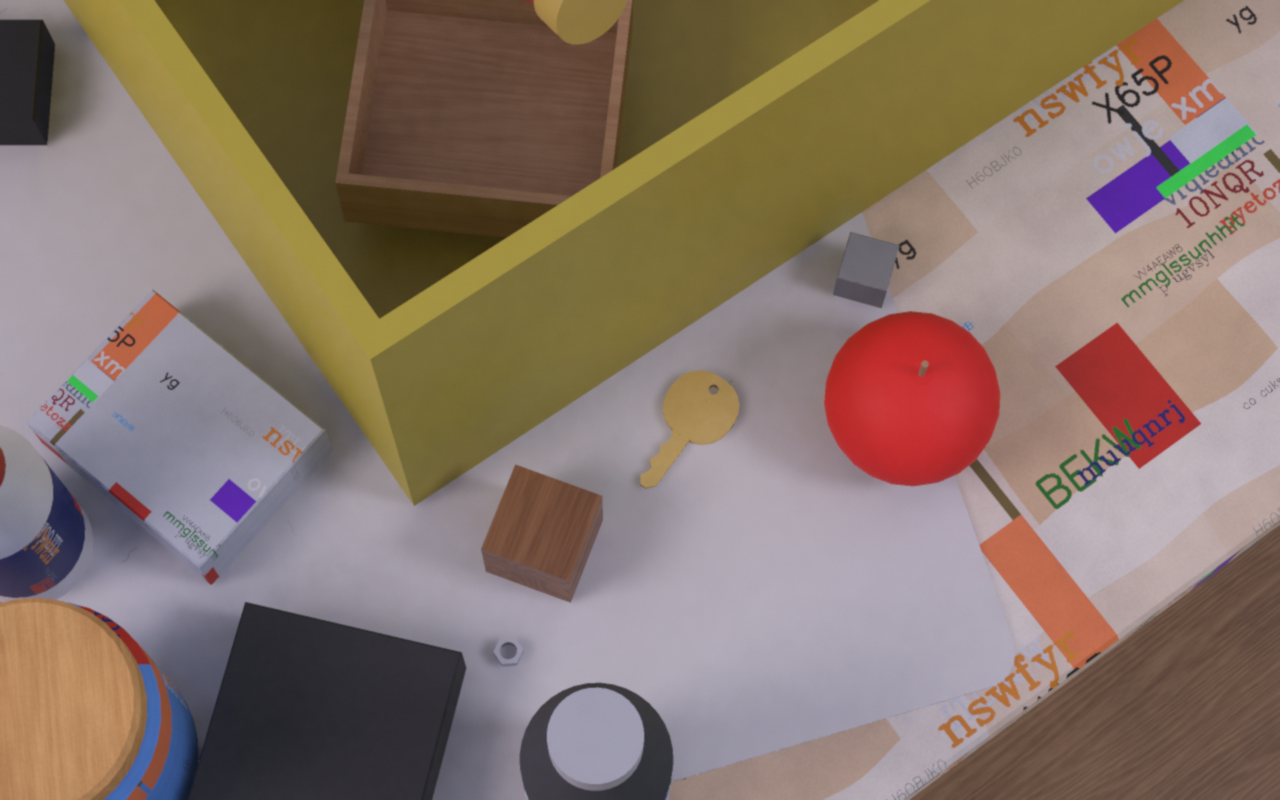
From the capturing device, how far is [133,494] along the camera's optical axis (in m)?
0.88

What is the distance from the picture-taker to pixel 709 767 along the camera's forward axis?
87.7 cm

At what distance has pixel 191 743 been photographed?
33.76 inches

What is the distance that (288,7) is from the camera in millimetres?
968

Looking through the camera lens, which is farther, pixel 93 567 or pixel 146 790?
pixel 93 567

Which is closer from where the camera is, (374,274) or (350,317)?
(350,317)

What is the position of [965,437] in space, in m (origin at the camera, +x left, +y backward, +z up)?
(-0.117, -0.867, -0.014)

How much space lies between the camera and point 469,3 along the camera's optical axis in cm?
92.7

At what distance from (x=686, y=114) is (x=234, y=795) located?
31.9 centimetres

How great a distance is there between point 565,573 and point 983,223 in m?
0.23

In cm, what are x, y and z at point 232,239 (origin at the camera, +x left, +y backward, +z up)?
(15.7, -92.7, 6.2)

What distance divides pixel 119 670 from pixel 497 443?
0.18 metres

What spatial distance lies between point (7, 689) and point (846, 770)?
30.1 centimetres

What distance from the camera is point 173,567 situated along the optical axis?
2.949 feet

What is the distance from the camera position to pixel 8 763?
2.538 feet

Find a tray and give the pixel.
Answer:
[476, 115]

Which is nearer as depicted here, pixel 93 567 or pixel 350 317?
pixel 350 317

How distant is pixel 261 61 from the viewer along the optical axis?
0.96 meters
